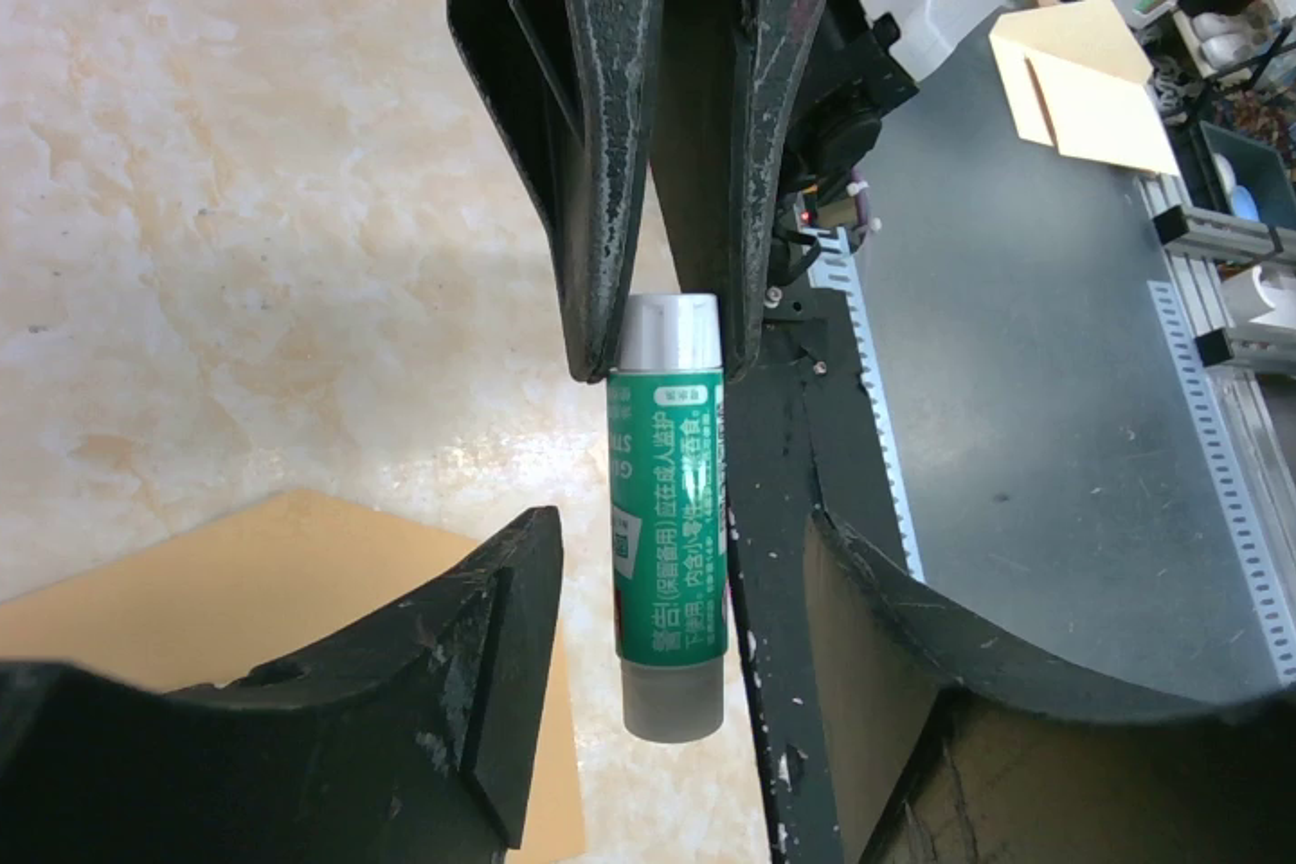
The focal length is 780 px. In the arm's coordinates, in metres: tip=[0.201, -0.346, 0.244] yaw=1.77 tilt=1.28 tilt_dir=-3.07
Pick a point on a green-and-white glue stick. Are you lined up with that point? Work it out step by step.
Green-and-white glue stick: at (666, 378)
Spot straight below the gripper: (676, 533)
Offset right in the picture ≈ -0.016 m
Offset up in the picture ≈ 0.015 m
Picture right, in the arm's axes = (cos(yaw), sin(yaw)) = (cos(1.77), sin(1.77)) = (-0.198, 0.980)
Picture up, in the arm's axes = (-sin(yaw), cos(yaw)) = (-0.980, -0.198)
Move = offset right × picture right + offset up × picture up = -0.016 × (-0.198, 0.980) + 0.015 × (-0.980, -0.198) = (-0.012, -0.019) m
Target = tip + move = (0.201, -0.346) + (-0.012, -0.019) = (0.189, -0.365) m
Distance to move = √((-0.012)² + (-0.019)²) = 0.022 m
Lined up (within 0.02 m)? 0.022 ≥ 0.02, so no
